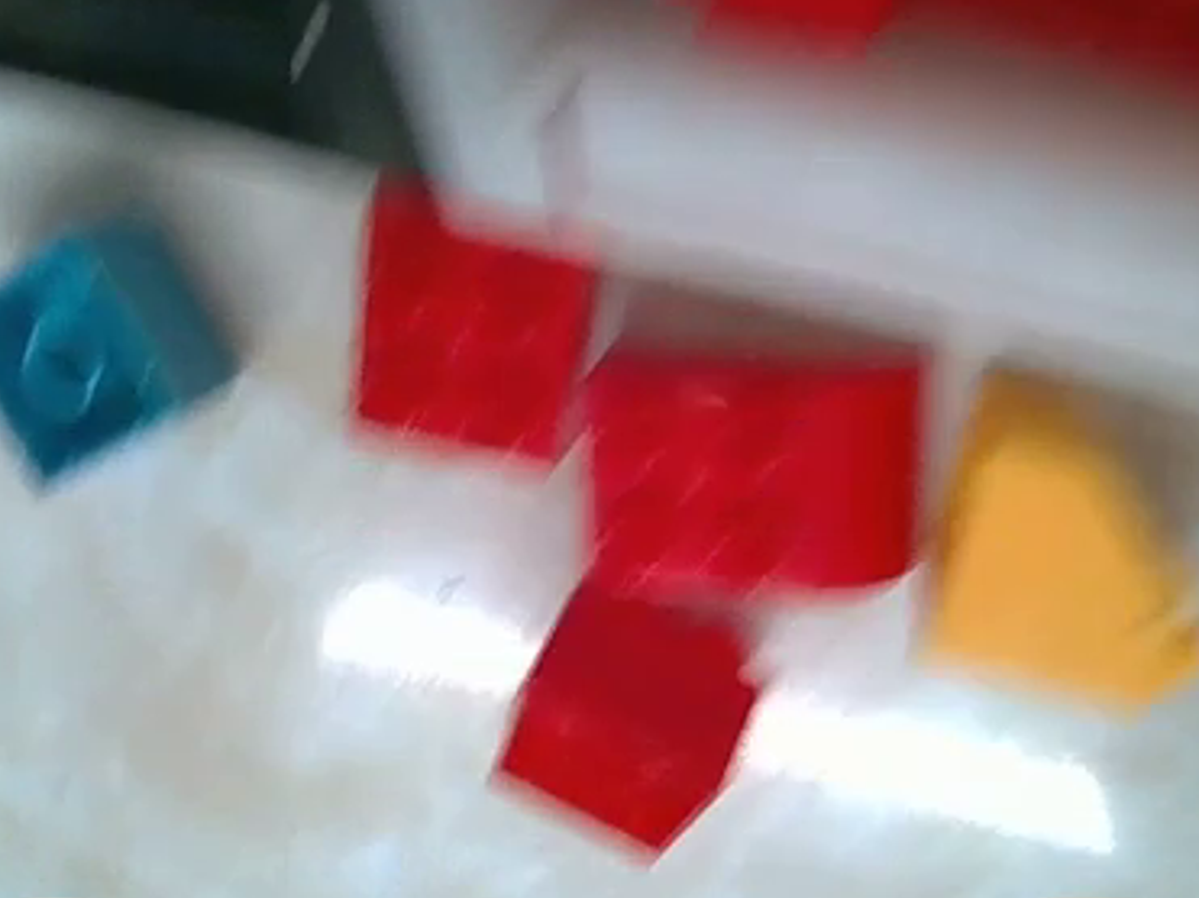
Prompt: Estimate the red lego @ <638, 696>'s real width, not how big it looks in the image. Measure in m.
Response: 0.030 meters

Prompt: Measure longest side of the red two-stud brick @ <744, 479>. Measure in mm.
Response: 46 millimeters

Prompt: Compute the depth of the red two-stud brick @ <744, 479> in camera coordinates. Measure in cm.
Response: 17.5 centimeters

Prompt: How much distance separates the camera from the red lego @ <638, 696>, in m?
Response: 0.179 meters

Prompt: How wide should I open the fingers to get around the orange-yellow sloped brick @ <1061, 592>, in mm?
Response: 28 millimeters

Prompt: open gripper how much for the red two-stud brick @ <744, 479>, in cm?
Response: 3.2 centimeters

